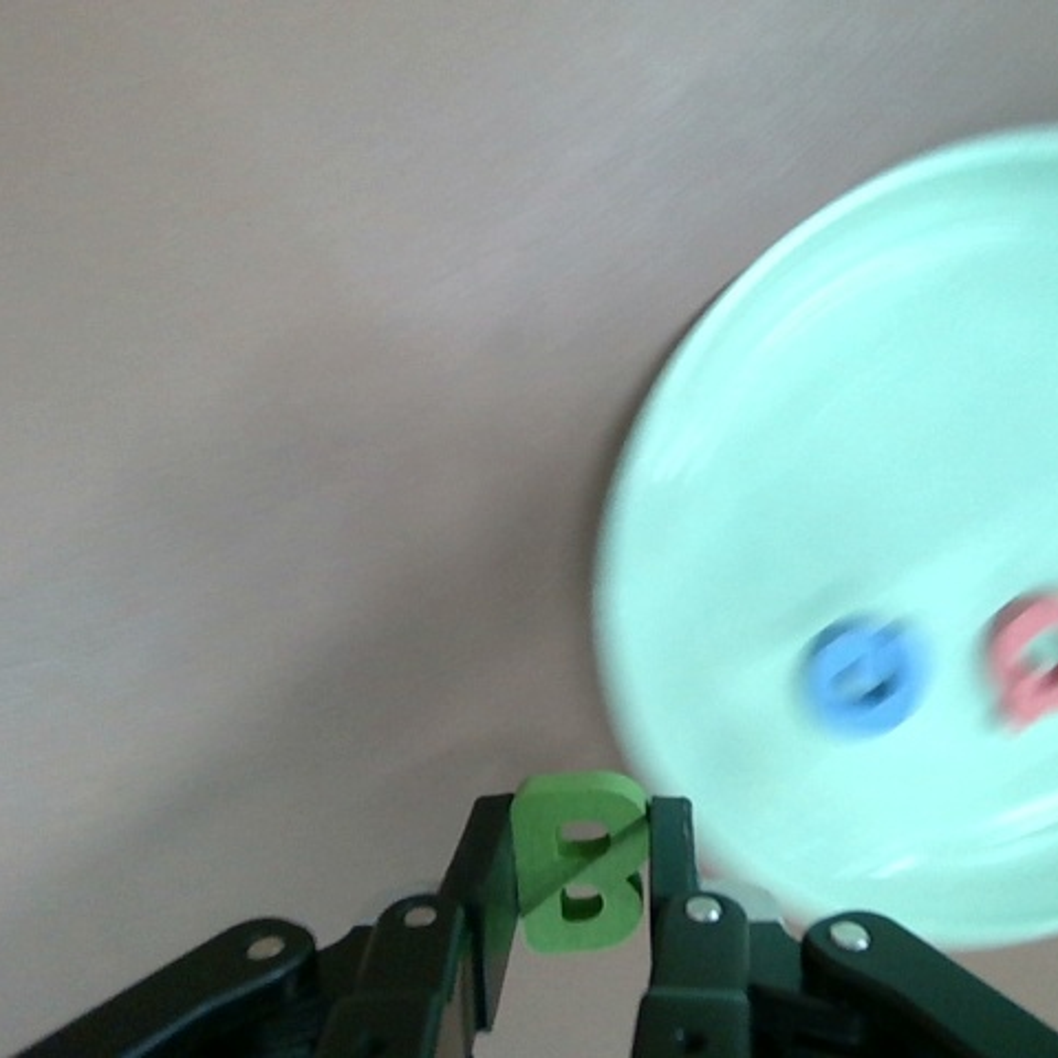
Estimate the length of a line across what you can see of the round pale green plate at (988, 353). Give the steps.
Physical size: about 19.6 cm
Edge pixels: (966, 144), (966, 944)
Size in the image = 944 - 144 = 800 px
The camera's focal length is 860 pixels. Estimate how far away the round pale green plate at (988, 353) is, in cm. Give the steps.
Depth = focal length * physical size / size in the image = 860 * 19.6 / 800 = 21.1 cm
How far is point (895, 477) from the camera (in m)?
0.216
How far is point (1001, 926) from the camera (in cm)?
22.5
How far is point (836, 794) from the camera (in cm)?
23.1
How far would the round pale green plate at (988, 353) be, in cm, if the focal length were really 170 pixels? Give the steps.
Depth = focal length * physical size / size in the image = 170 * 19.6 / 800 = 4.2 cm
